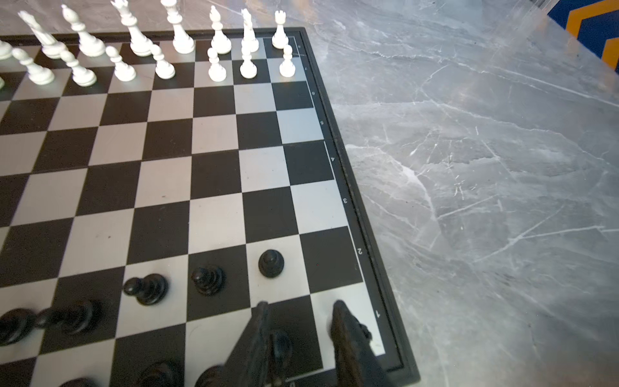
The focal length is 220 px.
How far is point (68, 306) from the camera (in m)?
0.114
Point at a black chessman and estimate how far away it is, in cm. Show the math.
Position in the image: (76, 317)
Endpoints: (64, 307), (71, 334)
Apparent size = sqrt((71 - 64)^2 + (334 - 307)^2) = 28 px
Physical size ≈ 1.4 cm
Depth = focal length * physical size / apparent size = 220 * 1.4 / 28 = 11.0 cm
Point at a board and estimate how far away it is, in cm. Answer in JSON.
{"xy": [164, 176], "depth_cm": 15.9}
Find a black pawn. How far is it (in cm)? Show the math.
Position in the image: (149, 288)
Endpoints: (143, 278), (148, 305)
Apparent size = sqrt((148 - 143)^2 + (305 - 278)^2) = 27 px
Physical size ≈ 1.5 cm
Depth = focal length * physical size / apparent size = 220 * 1.5 / 27 = 12.2 cm
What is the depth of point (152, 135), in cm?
17.5
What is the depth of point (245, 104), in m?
0.197
